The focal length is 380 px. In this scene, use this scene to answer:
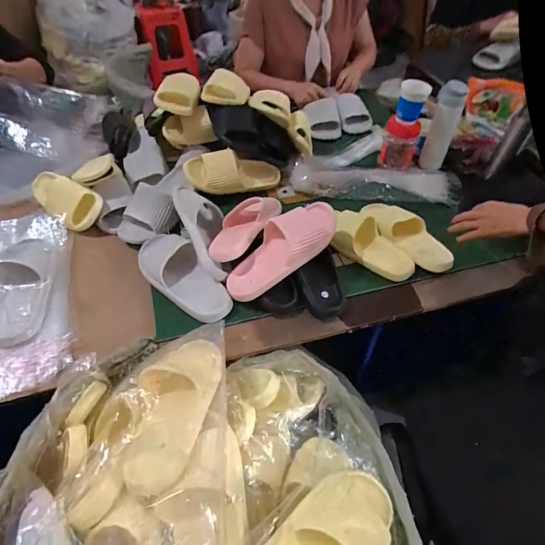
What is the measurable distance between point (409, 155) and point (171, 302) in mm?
723

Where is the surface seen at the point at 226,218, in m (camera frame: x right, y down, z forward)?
(-0.104, -0.122, 0.841)

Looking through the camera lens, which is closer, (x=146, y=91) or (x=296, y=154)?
(x=296, y=154)

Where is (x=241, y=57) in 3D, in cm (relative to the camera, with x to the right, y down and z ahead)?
(-11.0, -76.1, 132.8)

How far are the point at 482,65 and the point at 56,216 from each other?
1300 millimetres

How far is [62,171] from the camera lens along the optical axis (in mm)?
947

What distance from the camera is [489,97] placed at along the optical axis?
0.95 m

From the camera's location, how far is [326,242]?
2.393 ft

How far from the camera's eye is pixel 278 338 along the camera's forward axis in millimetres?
714

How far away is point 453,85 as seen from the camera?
888 mm

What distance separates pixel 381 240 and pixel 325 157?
34.2 cm

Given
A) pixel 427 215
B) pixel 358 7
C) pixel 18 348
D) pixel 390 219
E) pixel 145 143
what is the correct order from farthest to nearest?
pixel 358 7
pixel 145 143
pixel 427 215
pixel 390 219
pixel 18 348

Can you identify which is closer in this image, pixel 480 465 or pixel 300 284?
pixel 300 284

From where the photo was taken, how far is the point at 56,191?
0.97m

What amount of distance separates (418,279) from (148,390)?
1.867 feet

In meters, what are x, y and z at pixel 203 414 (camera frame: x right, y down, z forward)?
(-0.098, 0.200, 0.528)

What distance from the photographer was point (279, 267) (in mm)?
718

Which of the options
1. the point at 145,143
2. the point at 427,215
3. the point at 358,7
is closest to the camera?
the point at 427,215

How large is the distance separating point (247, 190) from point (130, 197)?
0.28m

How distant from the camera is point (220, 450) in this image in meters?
0.47

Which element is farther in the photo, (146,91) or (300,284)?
(146,91)

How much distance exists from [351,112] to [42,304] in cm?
98.9

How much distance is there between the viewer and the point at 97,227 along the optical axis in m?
0.91
